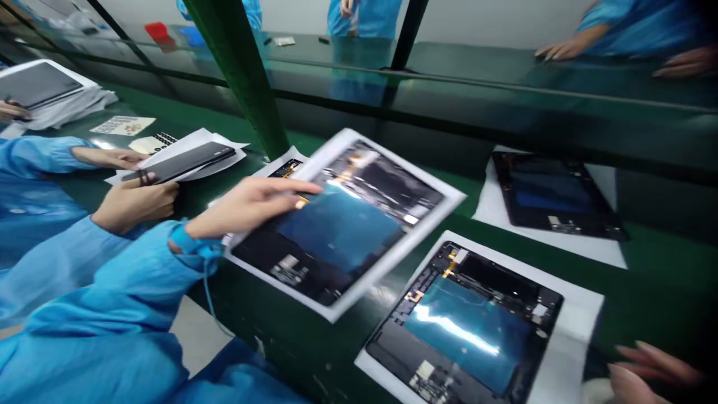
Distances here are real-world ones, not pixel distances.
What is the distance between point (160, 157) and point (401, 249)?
0.585 metres

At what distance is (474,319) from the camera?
278mm

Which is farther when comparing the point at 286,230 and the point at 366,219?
the point at 366,219

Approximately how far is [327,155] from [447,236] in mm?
268

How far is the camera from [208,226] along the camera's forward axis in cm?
14.6

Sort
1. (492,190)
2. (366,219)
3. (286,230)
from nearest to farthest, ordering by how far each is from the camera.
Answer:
(286,230), (366,219), (492,190)

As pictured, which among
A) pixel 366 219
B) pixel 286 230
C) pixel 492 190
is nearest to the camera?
pixel 286 230

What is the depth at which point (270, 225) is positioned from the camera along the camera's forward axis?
204mm

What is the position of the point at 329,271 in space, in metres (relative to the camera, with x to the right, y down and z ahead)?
(-0.036, 0.114, 0.221)

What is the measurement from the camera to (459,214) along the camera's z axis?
1.274ft

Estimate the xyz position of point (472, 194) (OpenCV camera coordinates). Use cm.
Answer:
(22.0, -2.0, 43.3)

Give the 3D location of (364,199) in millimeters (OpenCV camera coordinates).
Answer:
(5, -5, 234)

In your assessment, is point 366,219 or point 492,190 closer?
point 366,219

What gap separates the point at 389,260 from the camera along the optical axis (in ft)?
0.800

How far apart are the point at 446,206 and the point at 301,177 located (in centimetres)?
19.2

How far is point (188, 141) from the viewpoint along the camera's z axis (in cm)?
38.4

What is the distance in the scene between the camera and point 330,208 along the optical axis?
22.2 cm

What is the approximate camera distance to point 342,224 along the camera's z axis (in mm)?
226

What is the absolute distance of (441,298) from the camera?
0.290 meters

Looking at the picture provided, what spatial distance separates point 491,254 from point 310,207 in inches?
11.94

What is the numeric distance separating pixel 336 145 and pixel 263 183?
0.350 feet

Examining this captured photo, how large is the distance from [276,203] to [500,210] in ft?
1.333
